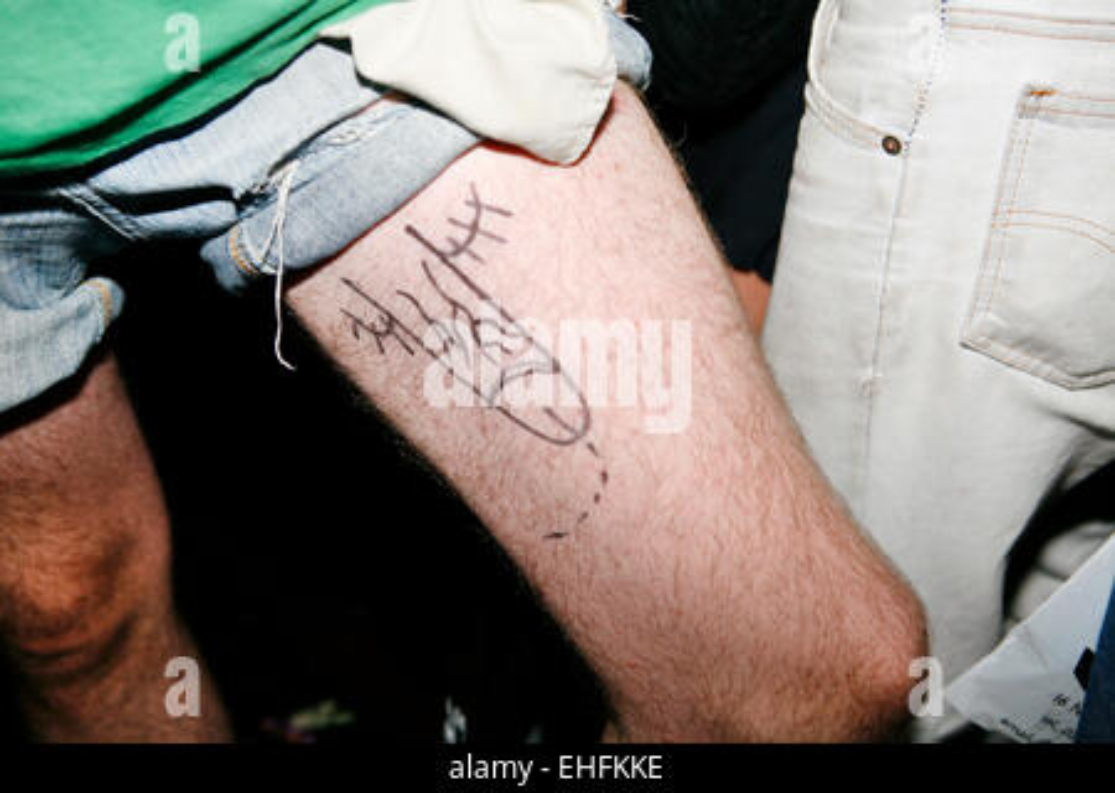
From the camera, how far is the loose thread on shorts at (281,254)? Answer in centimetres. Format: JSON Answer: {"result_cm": 38.3}
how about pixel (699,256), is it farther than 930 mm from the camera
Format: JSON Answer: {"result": false}
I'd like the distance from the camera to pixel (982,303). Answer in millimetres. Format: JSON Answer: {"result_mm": 474}
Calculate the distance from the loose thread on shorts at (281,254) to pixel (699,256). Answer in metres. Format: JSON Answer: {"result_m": 0.213}
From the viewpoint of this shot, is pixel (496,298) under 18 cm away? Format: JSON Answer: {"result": false}
